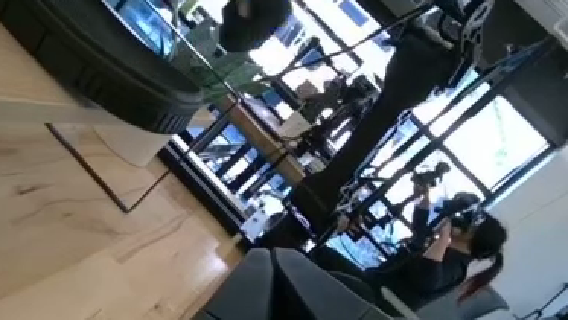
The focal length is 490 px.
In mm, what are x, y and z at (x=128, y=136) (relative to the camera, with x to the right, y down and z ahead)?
(-209, -32, 644)

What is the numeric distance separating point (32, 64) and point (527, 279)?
4.78 meters

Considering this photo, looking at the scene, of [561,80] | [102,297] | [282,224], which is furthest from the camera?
[561,80]

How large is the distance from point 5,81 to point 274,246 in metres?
0.63

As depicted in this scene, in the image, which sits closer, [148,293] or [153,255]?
[148,293]

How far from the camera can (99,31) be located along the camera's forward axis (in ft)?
0.82

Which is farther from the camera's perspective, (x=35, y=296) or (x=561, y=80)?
(x=561, y=80)

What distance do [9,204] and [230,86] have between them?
1.132 feet

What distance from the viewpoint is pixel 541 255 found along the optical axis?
434.8 cm

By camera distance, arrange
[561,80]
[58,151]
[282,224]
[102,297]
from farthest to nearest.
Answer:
[561,80]
[282,224]
[58,151]
[102,297]

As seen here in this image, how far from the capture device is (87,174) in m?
0.54

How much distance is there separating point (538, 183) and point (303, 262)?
479.4 cm

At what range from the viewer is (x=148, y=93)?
0.24m

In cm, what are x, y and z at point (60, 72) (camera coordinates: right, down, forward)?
(-10.3, -4.0, 21.8)

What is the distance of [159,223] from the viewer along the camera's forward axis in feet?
1.96

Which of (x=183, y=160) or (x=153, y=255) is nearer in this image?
(x=153, y=255)

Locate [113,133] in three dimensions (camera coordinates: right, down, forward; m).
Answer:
(-0.230, -0.036, 0.643)

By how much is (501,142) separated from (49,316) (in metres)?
4.36

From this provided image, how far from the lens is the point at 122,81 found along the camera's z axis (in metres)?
0.23

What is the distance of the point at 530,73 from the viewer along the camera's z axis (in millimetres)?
4382

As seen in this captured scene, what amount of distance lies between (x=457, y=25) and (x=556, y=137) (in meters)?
4.38

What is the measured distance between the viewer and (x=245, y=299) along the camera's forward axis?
0.08 meters

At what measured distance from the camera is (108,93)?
231 millimetres
